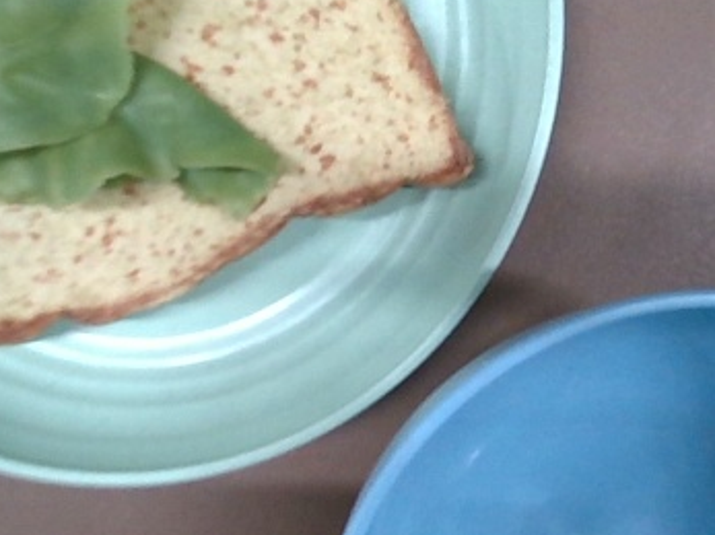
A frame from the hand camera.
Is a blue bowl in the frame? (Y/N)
Y
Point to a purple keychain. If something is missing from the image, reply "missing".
missing
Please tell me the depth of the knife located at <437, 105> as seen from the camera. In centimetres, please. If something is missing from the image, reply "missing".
missing
